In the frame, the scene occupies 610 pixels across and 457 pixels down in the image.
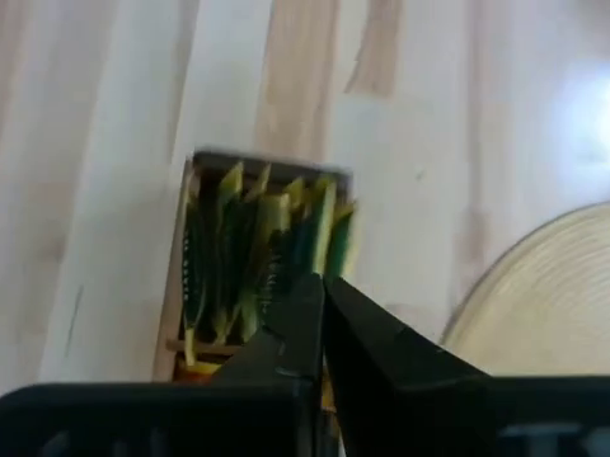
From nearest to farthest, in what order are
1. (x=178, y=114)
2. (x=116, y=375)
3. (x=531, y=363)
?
(x=116, y=375) → (x=178, y=114) → (x=531, y=363)

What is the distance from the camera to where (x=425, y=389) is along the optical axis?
5.3 centimetres

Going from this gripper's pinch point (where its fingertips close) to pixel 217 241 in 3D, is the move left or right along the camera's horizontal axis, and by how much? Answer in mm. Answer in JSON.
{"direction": "left", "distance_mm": 38}

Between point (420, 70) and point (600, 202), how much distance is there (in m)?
0.154

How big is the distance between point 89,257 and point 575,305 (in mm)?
294

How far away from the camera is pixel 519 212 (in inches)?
10.75

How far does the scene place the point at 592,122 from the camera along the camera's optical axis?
29.7 centimetres

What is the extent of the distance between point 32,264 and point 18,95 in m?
0.093

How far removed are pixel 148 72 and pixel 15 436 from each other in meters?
0.239

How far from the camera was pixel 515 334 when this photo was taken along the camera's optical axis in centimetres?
25.8

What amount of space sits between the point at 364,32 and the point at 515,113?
11.7cm

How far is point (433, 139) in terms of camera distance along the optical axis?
0.268 metres

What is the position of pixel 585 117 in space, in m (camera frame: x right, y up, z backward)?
(0.198, 0.078, -0.296)

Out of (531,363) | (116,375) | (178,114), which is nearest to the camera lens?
(116,375)

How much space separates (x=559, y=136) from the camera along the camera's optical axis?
28.9 cm

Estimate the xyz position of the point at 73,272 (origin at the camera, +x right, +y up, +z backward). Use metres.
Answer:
(-0.121, -0.023, -0.211)

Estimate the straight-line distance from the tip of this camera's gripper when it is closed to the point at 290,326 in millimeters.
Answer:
36

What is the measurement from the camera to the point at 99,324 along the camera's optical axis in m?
0.210

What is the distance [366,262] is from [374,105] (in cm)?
9.9

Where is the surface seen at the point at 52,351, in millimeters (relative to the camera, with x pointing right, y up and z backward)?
(-128, -62, -203)

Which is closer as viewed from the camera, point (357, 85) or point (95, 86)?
point (95, 86)

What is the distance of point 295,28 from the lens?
0.260 metres

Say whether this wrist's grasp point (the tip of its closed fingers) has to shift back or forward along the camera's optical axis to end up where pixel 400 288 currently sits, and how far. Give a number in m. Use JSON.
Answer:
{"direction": "forward", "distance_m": 0.138}

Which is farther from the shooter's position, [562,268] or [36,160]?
[562,268]

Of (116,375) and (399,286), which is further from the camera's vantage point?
(399,286)

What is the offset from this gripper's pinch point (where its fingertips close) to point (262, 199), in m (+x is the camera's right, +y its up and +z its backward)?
(-0.022, 0.029, -0.044)

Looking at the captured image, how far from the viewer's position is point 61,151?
0.219 meters
